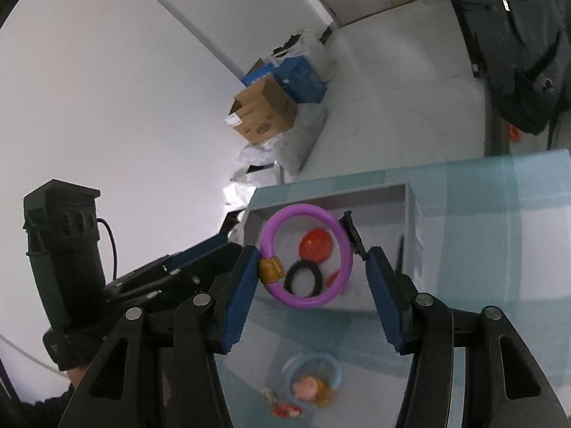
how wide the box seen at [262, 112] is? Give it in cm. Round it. Looks like 29 cm.
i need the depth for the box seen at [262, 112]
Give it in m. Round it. Close to 1.04 m.
